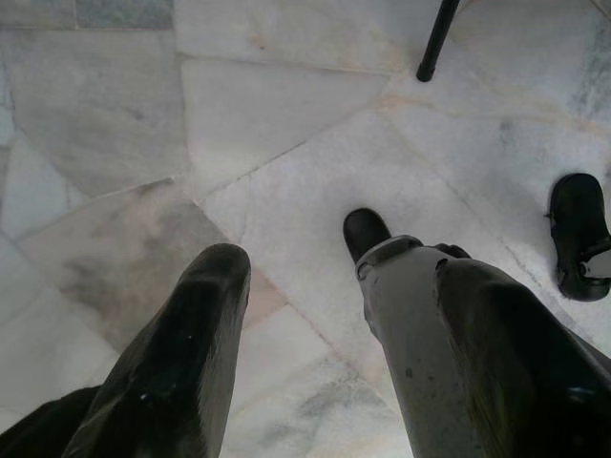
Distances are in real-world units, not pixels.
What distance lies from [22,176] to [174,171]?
27.8cm

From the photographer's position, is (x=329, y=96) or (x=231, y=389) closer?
(x=231, y=389)

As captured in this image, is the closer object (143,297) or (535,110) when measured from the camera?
(535,110)

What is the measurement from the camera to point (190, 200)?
0.658 meters

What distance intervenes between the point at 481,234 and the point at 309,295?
29.7cm

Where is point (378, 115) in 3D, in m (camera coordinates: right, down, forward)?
(0.107, -0.178, 0.615)

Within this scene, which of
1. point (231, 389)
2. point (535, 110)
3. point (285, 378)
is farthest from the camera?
point (285, 378)

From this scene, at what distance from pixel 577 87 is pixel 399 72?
0.878 feet

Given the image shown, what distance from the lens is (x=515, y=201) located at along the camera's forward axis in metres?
0.614

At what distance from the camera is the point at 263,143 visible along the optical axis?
636 millimetres

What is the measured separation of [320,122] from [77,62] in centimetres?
41.9

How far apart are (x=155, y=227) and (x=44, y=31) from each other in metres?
0.373

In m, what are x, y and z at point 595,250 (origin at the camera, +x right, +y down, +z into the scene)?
(0.408, 0.032, 0.556)

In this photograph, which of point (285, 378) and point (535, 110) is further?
point (285, 378)

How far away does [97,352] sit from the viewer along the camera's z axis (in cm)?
70.9

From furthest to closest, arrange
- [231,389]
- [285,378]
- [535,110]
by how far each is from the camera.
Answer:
[285,378], [535,110], [231,389]

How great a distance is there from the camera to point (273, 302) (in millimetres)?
664

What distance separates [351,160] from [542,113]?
30.0 cm

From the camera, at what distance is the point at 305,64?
0.616 m

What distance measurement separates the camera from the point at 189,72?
0.630 meters

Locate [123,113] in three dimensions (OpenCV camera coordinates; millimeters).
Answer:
(-314, -193, 646)

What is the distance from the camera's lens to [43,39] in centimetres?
64.3

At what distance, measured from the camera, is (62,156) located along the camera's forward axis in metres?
0.665
